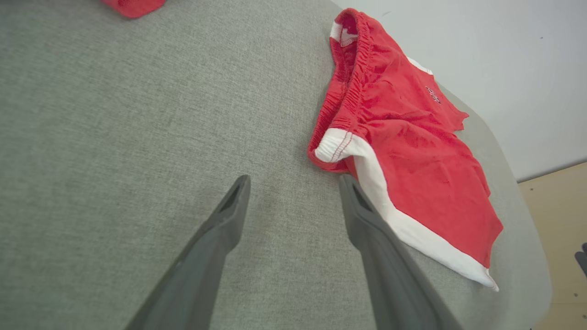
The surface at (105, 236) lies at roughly 4 in from the camera.
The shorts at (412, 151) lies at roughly 9 in from the camera.
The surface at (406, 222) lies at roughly 8 in from the camera.
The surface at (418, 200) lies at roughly 8 in from the camera.
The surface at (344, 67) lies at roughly 9 in from the camera.
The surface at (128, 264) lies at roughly 4 in from the camera.
